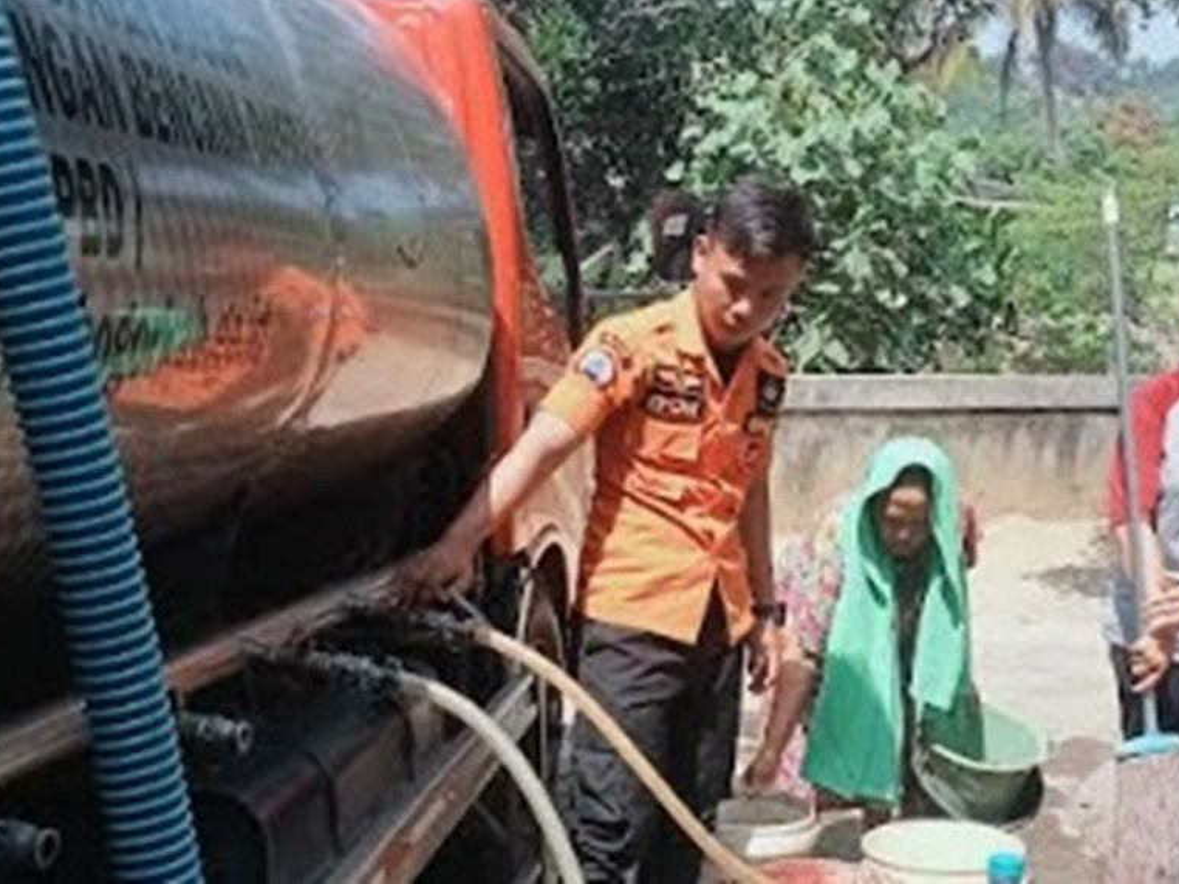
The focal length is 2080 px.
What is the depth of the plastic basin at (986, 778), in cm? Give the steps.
Edges: (910, 762), (1044, 762)
Physical size ≈ 31.8 cm
Apparent size = 1044 - 910 = 134 px
Depth = focal length × physical size / apparent size = 2080 × 31.8 / 134 = 493.6 cm
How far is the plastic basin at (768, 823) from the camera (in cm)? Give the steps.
Edges: (716, 828), (821, 826)
Physical size ≈ 23.3 cm
Apparent size = √((821 - 716)² + (828 - 826)²) = 105 px
Depth = focal length × physical size / apparent size = 2080 × 23.3 / 105 = 461.6 cm
